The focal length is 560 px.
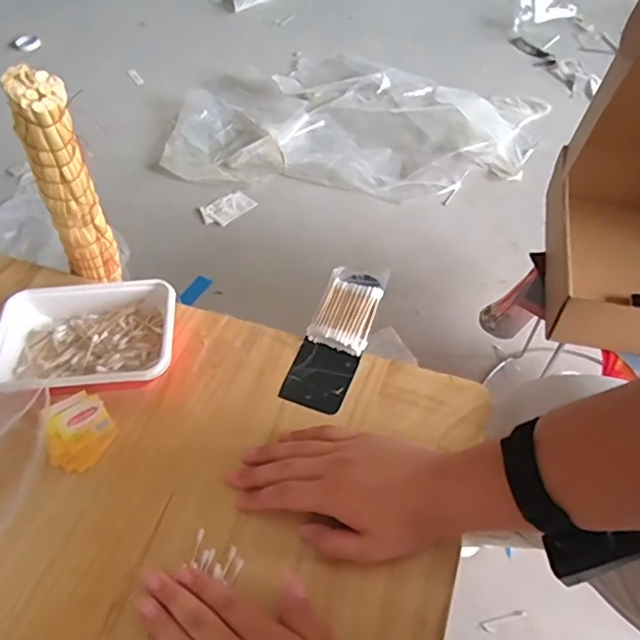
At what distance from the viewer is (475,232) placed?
4.324 feet

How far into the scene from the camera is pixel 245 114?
1.544m

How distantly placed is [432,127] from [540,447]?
127.1 centimetres

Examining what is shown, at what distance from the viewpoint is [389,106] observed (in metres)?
1.533

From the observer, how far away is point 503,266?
49.86 inches

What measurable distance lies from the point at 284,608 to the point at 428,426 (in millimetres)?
194

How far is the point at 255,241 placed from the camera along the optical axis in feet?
4.335

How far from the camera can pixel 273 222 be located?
53.31 inches

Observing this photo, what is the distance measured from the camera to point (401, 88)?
5.051 feet

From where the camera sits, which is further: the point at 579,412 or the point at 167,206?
the point at 167,206

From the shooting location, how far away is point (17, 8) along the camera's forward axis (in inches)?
72.31

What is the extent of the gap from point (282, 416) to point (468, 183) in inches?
40.88

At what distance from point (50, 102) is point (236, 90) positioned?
1.318m

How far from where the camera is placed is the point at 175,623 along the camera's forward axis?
40.2 centimetres

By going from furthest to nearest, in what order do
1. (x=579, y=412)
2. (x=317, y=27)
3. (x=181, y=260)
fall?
(x=317, y=27) → (x=181, y=260) → (x=579, y=412)

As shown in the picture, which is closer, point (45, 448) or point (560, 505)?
point (560, 505)

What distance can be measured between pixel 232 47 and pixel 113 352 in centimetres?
162.4

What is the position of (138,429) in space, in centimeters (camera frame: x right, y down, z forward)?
(-16.7, 10.1, 51.0)

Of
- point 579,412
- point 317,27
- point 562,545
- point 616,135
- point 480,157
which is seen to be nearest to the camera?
point 579,412

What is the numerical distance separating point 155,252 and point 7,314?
2.517 feet

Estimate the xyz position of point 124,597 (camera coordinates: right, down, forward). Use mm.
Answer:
(-150, 213, 428)

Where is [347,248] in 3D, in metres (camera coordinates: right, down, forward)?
(0.063, -0.165, 1.285)

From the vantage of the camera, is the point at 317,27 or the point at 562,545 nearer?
the point at 562,545
